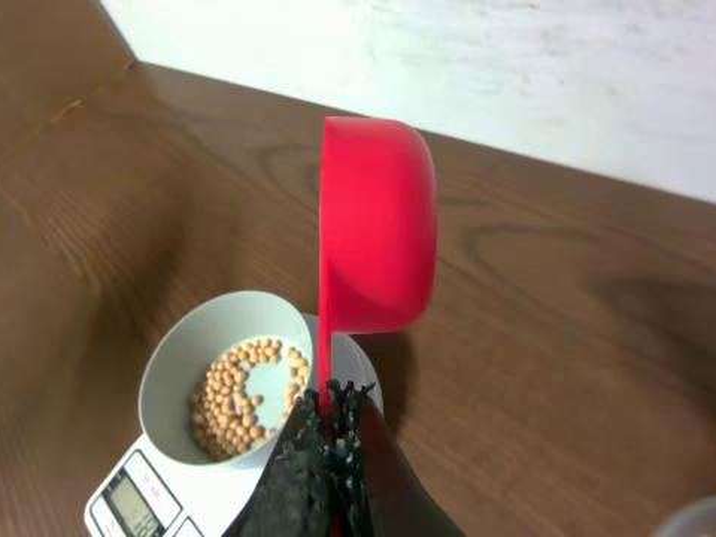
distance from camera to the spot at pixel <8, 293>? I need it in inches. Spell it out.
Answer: twenty-two inches
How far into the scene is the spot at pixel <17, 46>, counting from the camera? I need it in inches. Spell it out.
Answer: thirty-one inches
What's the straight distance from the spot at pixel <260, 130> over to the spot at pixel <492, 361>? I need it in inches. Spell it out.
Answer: seventeen inches
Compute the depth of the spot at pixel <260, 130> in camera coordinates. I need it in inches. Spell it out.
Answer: twenty-five inches
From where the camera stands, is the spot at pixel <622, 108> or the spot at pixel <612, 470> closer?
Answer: the spot at pixel <612, 470>
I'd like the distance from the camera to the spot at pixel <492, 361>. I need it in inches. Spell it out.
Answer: fourteen inches
